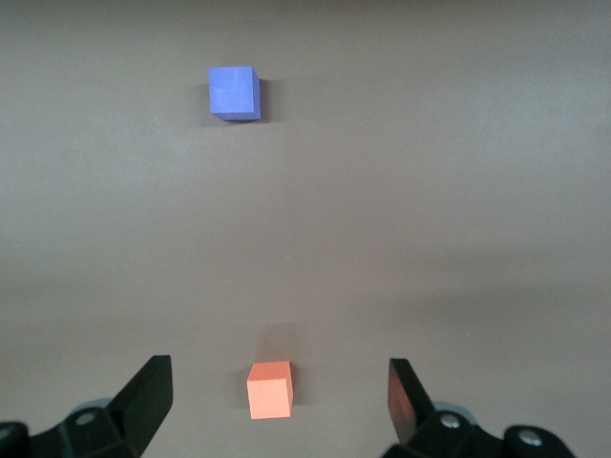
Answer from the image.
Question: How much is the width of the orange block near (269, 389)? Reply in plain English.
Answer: 68 mm wide.

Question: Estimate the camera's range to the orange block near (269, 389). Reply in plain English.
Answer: Roughly 551 mm from the viewpoint.

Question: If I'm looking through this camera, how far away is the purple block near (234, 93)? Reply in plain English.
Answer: Somewhere near 494 mm.

